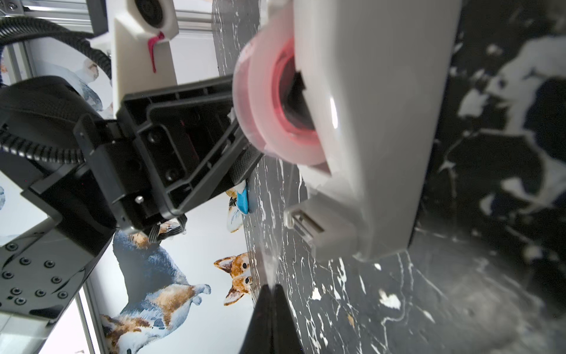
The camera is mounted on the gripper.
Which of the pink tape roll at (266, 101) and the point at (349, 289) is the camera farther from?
point at (349, 289)
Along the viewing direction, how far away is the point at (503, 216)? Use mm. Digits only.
60
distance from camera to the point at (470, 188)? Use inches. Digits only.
2.6
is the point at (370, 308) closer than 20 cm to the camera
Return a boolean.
True
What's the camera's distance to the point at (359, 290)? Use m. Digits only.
0.130
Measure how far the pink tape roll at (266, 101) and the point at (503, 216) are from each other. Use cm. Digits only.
8.2
